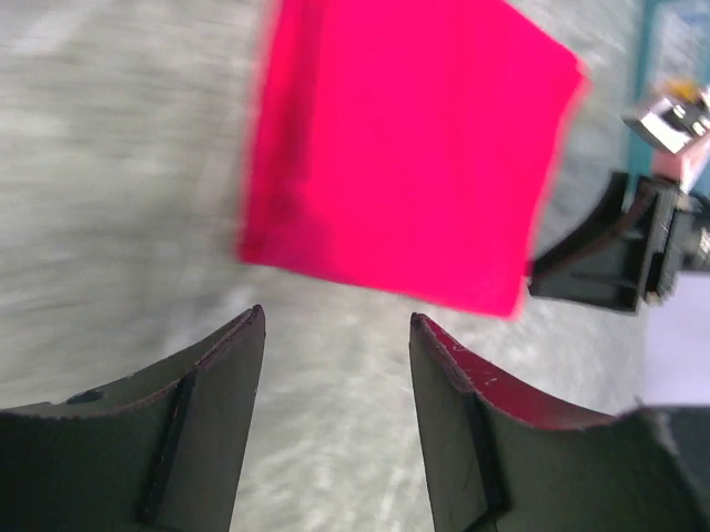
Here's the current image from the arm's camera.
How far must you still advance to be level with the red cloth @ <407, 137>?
15.7 cm.
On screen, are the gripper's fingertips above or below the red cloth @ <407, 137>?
Below.
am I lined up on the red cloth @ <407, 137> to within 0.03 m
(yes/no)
No.
